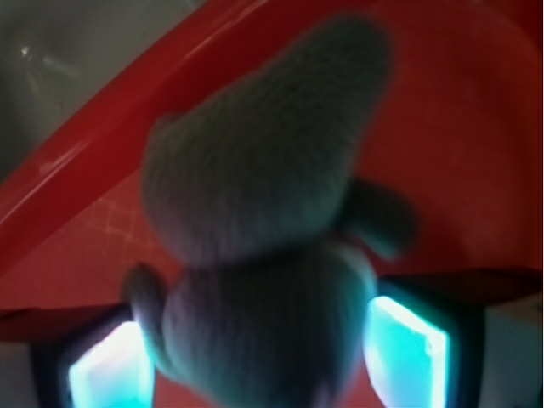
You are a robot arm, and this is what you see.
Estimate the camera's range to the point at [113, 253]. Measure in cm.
9.3 centimeters or so.
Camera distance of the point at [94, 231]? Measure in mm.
Estimated at 94 millimeters.
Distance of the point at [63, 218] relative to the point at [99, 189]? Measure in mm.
roughly 18 millimeters
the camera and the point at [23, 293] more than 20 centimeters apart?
No.
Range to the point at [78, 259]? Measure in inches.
3.8 inches, roughly.
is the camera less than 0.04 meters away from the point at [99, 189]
No.
